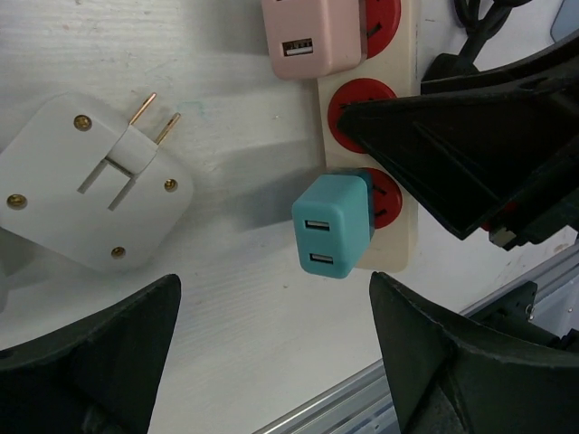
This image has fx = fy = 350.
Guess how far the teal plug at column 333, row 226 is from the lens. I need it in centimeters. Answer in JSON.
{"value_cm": 15.5}
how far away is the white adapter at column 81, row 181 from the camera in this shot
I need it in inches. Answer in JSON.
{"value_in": 5.2}
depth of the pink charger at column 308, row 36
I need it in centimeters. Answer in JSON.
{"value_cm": 13.1}
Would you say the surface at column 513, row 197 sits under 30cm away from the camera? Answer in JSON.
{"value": true}
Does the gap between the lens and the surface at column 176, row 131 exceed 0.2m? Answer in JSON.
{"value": false}
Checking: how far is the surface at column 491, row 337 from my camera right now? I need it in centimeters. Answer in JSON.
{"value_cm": 8.1}
